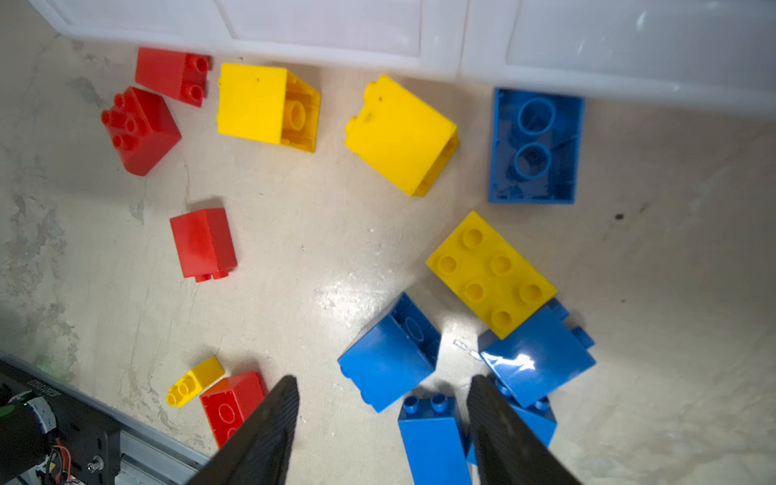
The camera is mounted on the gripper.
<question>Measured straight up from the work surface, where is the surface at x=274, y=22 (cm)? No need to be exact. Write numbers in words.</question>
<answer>Four centimetres</answer>
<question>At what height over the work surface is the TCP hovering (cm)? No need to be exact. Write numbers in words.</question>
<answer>Seven centimetres</answer>
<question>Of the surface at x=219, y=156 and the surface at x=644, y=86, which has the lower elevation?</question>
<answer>The surface at x=219, y=156</answer>
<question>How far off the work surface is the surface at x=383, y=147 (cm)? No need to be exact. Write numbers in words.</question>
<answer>Three centimetres</answer>
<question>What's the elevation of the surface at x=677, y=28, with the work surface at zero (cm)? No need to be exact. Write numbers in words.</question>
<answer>Four centimetres</answer>
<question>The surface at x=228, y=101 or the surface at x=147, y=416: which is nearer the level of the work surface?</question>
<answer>The surface at x=147, y=416</answer>
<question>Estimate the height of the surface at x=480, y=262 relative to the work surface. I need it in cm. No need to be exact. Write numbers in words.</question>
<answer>Two centimetres</answer>
